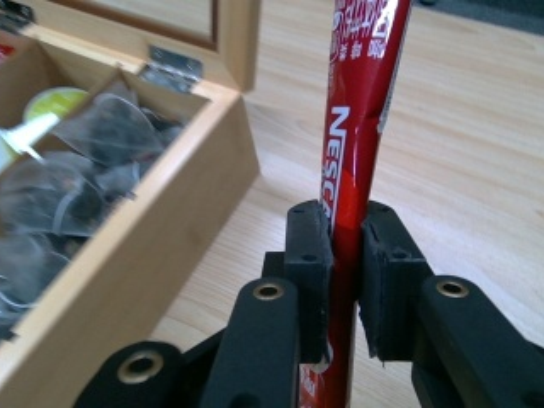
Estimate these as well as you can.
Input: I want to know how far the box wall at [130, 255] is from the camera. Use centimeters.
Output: Approximately 17.6 centimeters.
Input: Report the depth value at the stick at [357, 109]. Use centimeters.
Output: Approximately 8.0 centimeters.
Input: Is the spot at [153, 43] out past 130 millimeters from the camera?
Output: Yes.
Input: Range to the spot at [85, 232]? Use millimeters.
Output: Approximately 190 millimeters.
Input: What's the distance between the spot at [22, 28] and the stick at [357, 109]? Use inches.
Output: Approximately 10.7 inches.
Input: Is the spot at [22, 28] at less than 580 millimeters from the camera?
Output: Yes.
